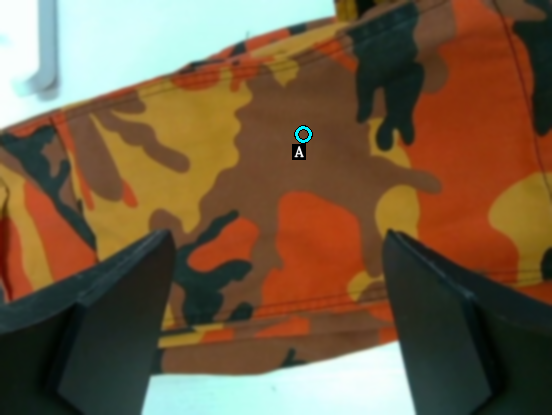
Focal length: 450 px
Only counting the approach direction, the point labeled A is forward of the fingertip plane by 13.7 cm.
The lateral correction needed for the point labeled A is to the right.
